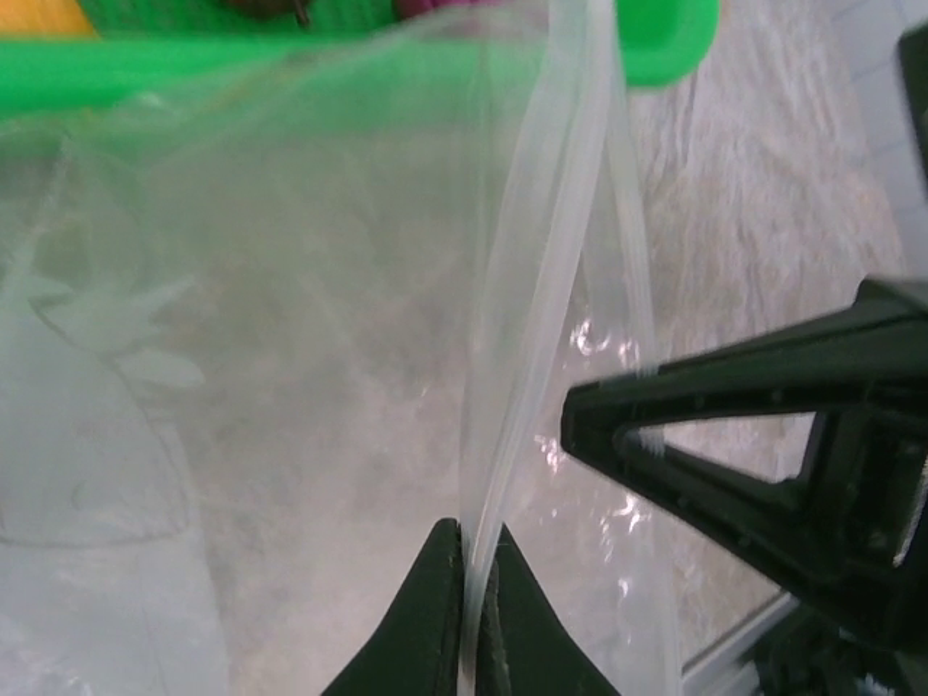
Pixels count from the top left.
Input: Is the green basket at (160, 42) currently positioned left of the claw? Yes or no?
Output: Yes.
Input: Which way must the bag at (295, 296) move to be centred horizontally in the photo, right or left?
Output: Right.
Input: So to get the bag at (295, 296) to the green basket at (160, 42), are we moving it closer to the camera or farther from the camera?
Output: Closer.
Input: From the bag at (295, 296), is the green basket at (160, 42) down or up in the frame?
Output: Up.
